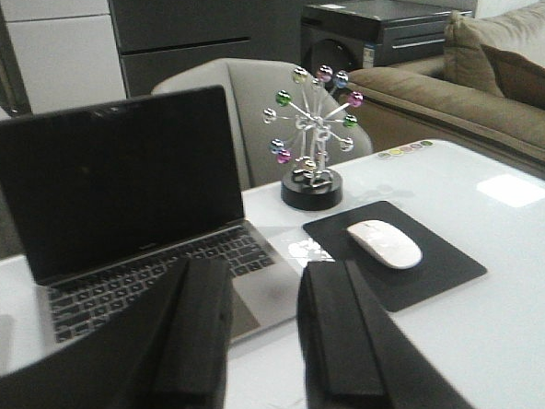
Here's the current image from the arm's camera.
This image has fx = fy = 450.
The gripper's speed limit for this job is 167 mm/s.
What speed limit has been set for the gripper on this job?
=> The gripper's speed limit is 167 mm/s.
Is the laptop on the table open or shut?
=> The laptop is open.
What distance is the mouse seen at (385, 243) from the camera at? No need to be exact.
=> ~0.6 meters
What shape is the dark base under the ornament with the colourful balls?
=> The base is round, like a short cylinder.
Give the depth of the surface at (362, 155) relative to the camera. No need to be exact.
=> ~0.9 meters
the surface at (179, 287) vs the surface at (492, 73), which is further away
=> the surface at (492, 73)
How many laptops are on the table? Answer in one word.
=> One
